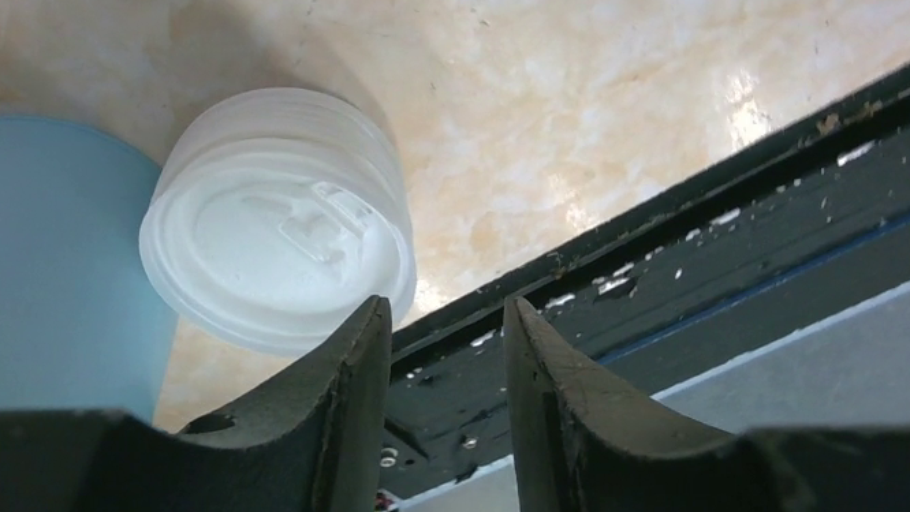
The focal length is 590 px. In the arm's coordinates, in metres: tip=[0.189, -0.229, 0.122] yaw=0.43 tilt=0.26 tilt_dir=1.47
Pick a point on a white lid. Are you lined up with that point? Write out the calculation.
White lid: at (276, 230)
Where the gripper would land: (409, 117)
Error right in the image ≈ -0.050 m
Error up in the image ≈ -0.015 m
Image right, in the arm's axes = (cos(yaw), sin(yaw)) = (cos(0.43), sin(0.43)) = (0.909, 0.417)
Image up, in the arm's axes = (-sin(yaw), cos(yaw)) = (-0.417, 0.909)
Move = error right × image right + error up × image up = -0.050 × (0.909, 0.417) + (-0.015) × (-0.417, 0.909) = (-0.039, -0.034) m
Target = tip + move = (0.189, -0.229) + (-0.039, -0.034) = (0.150, -0.263) m
Length of the move = √((-0.039)² + (-0.034)²) = 0.052 m
Lined up (within 0.02 m)? 0.052 ≥ 0.02, so no
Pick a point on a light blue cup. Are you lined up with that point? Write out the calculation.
Light blue cup: at (15, 318)
Where the gripper would land: (409, 117)
Error right in the image ≈ -0.122 m
Error up in the image ≈ -0.018 m
Image right, in the arm's axes = (cos(yaw), sin(yaw)) = (cos(0.43), sin(0.43)) = (0.909, 0.417)
Image up, in the arm's axes = (-sin(yaw), cos(yaw)) = (-0.417, 0.909)
Move = error right × image right + error up × image up = -0.122 × (0.909, 0.417) + (-0.018) × (-0.417, 0.909) = (-0.103, -0.067) m
Target = tip + move = (0.189, -0.229) + (-0.103, -0.067) = (0.086, -0.296) m
Length of the move = √((-0.103)² + (-0.067)²) = 0.123 m
Lined up (within 0.02 m)? 0.123 ≥ 0.02, so no
